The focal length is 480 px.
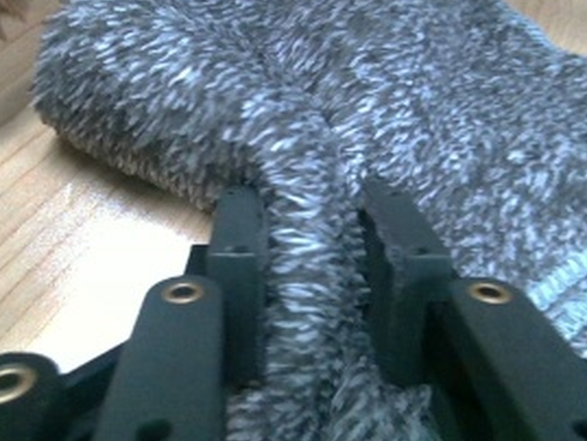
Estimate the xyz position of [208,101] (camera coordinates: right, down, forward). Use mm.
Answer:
(-17, -23, 93)

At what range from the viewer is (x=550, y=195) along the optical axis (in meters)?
0.10

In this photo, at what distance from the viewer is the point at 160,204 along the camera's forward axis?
0.345ft

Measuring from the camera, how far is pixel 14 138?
11.8 cm

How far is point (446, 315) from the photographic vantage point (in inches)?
2.83

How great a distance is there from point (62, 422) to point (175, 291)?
2.4 cm

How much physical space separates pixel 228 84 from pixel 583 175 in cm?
8.0

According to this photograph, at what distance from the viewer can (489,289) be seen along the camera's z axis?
0.244 feet

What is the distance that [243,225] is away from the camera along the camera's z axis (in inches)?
3.23

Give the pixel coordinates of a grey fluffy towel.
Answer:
[472, 108]

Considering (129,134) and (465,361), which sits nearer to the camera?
(465,361)

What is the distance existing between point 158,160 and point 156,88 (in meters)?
0.01

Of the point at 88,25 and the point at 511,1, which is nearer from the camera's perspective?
the point at 88,25

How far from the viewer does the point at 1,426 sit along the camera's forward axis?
5.0cm

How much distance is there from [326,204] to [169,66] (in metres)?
0.04

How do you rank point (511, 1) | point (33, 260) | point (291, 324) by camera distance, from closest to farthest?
point (291, 324) < point (33, 260) < point (511, 1)

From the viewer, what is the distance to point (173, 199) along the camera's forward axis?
0.10 m

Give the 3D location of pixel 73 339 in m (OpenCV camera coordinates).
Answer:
(-0.046, 0.025, 0.096)
